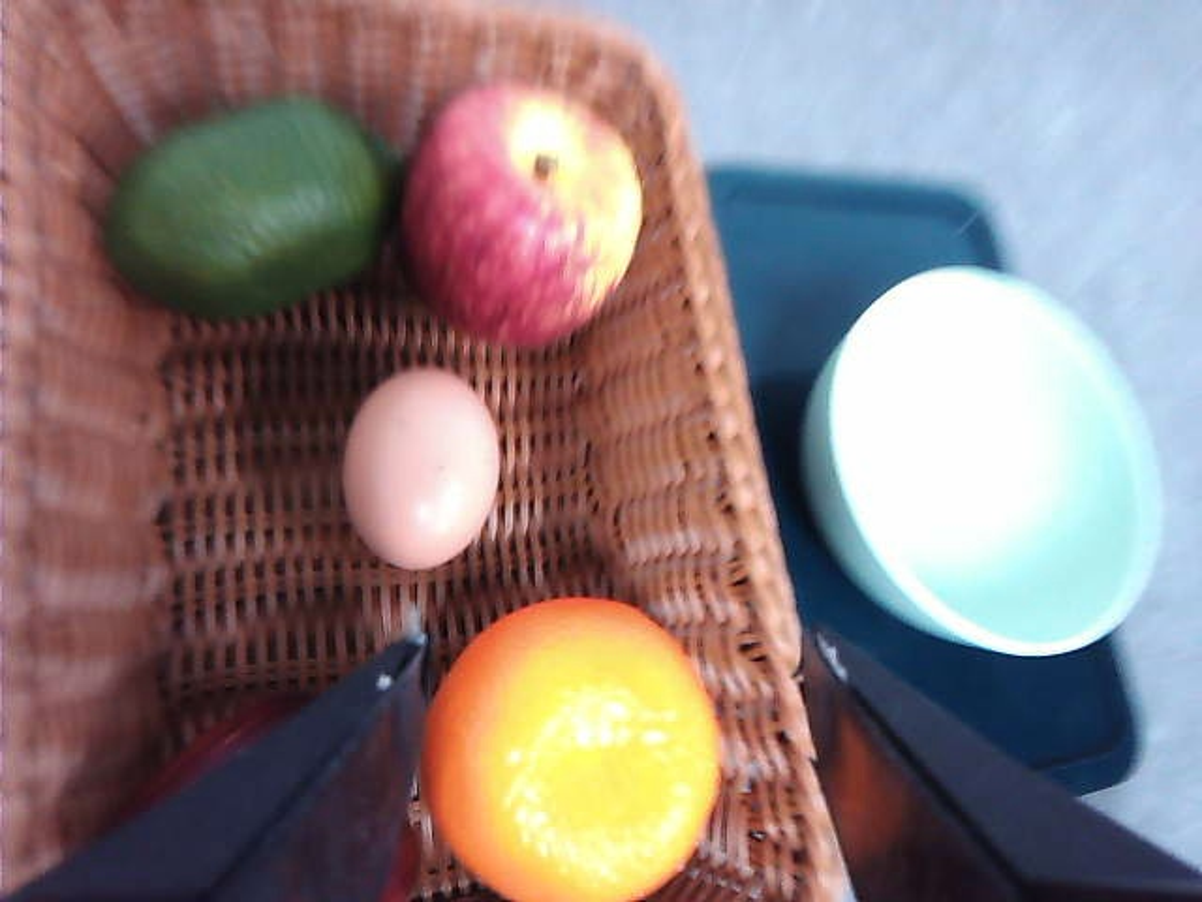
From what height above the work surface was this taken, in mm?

279

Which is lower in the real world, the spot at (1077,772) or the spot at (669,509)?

spot at (1077,772)

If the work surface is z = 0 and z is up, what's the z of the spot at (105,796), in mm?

35

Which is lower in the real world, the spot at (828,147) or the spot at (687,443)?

spot at (828,147)

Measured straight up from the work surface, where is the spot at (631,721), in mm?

73

